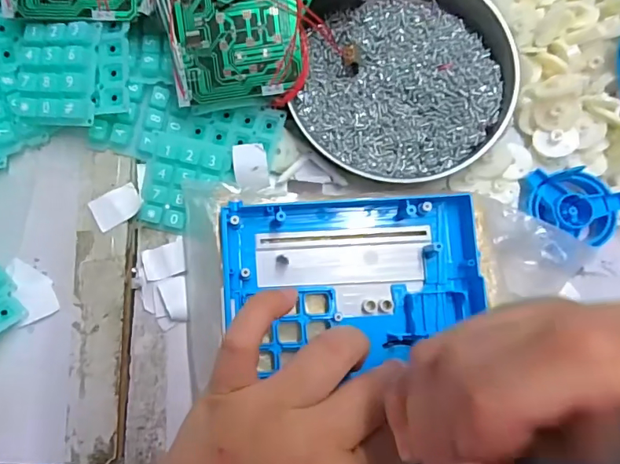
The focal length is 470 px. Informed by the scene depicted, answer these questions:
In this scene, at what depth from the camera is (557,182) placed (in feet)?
0.993

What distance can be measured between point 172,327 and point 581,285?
244mm

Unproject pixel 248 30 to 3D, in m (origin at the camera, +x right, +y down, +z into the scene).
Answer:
(-0.036, -0.114, 0.263)

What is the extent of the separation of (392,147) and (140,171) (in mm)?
158

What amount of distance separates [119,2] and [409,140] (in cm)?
18.9

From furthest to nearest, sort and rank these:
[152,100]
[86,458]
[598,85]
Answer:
1. [598,85]
2. [152,100]
3. [86,458]

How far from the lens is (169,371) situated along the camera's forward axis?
0.271 meters

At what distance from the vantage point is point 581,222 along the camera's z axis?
1.001 ft

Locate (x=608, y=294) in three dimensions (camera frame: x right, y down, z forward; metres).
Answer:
(0.174, 0.038, 0.312)

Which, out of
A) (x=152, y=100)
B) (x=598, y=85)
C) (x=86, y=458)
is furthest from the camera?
(x=598, y=85)

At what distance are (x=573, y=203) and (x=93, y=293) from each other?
0.945 ft

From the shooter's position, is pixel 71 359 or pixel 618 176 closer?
pixel 71 359

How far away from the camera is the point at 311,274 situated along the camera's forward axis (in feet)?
0.861

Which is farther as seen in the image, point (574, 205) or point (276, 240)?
point (574, 205)

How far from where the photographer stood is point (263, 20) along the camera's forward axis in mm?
263

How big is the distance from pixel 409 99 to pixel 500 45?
6.0 centimetres

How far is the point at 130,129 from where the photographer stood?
27.3 centimetres

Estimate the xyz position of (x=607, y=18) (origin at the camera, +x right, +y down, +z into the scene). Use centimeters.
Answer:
(17.2, -12.7, 31.1)

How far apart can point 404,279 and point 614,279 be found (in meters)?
0.137

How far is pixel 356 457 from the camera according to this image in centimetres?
19.2

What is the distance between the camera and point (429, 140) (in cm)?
30.2

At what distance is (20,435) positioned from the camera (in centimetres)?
24.4
